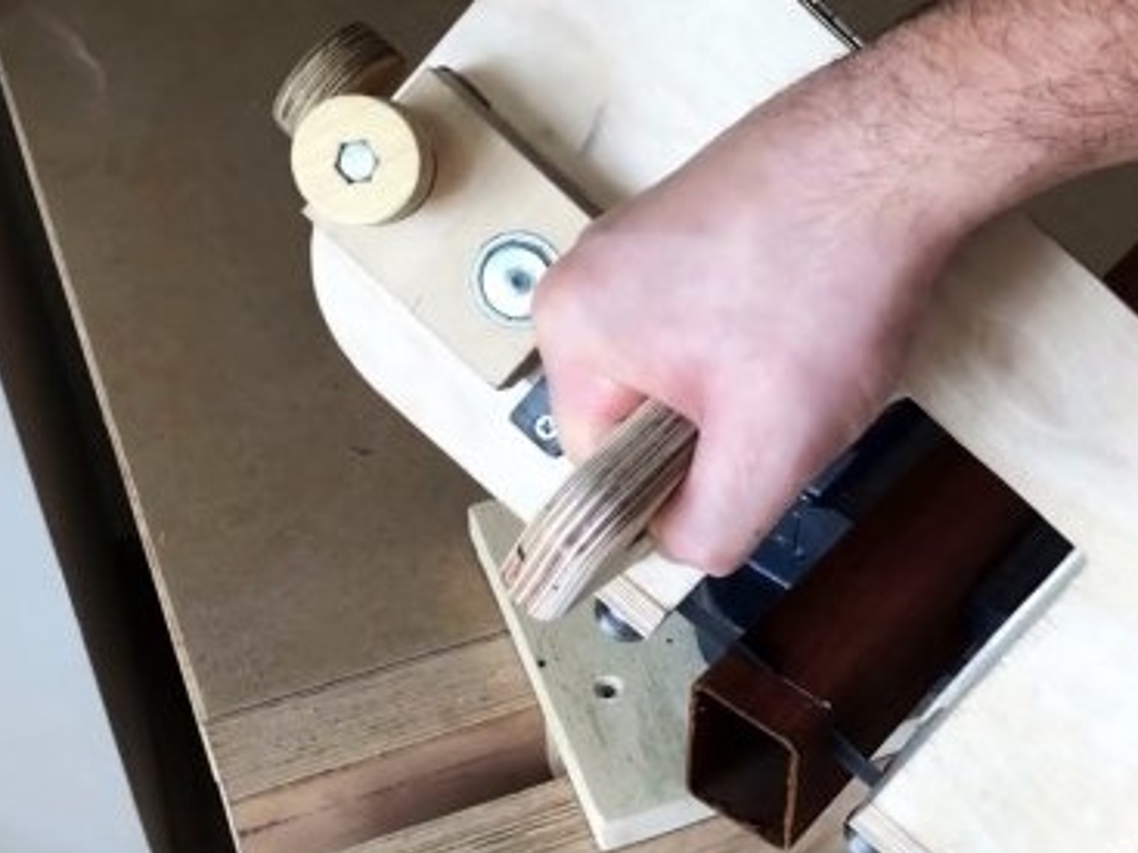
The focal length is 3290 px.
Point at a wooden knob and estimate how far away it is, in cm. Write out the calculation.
Position in the image: (600, 513)
Opposite edges: (522, 609), (680, 417)
Size in pixels = sqrt((680 - 522)^2 + (609 - 417)^2) = 249 px
Real size: about 6.2 cm
Depth = focal length * real size / size in pixels = 3290 * 6.2 / 249 = 81.9 cm
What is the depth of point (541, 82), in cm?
84.7
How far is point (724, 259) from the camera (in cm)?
81.9
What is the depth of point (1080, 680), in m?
0.908
